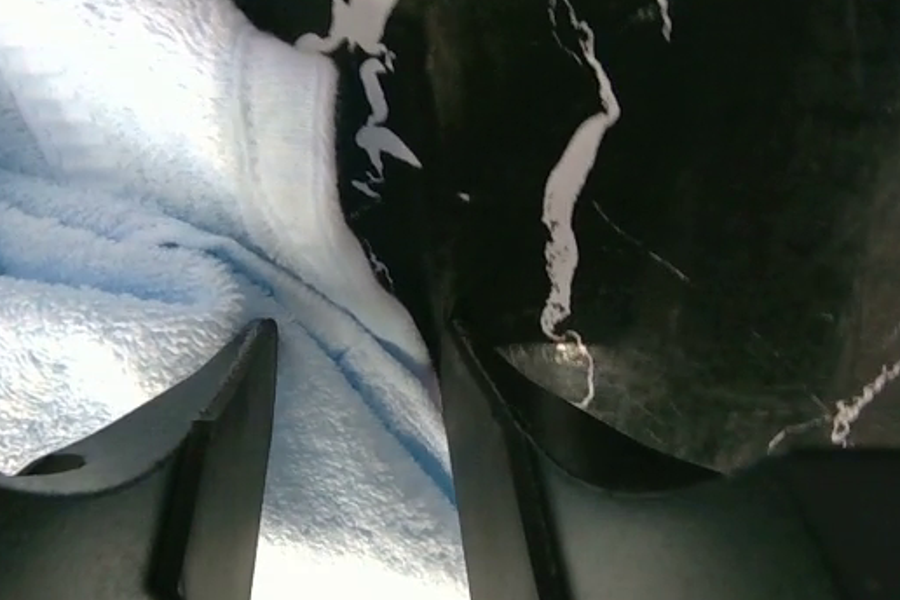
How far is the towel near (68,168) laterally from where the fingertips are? left: 63 mm
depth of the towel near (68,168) 150 mm
